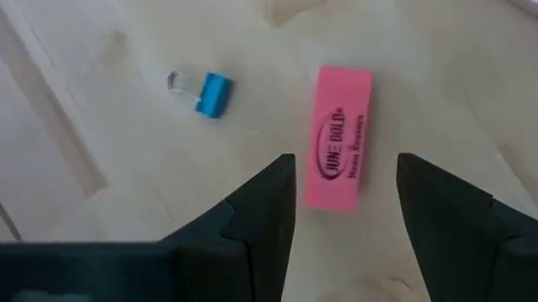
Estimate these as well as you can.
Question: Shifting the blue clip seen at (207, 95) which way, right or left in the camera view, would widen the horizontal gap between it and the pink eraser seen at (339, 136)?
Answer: left

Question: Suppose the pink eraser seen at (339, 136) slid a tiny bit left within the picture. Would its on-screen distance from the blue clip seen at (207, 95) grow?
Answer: no

